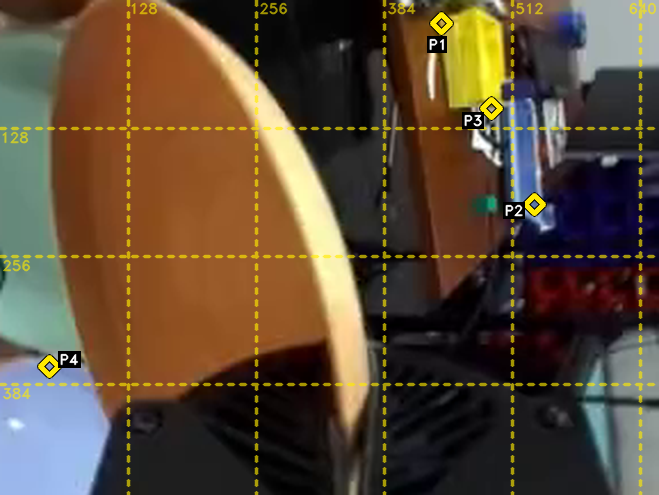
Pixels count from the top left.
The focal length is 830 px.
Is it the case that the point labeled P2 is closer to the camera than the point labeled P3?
No.
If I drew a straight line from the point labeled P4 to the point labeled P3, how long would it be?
About 4.6 feet.
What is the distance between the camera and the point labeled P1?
About 5.2 feet.
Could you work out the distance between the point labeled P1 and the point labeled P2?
About 2.1 feet.
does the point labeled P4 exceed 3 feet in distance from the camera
No.
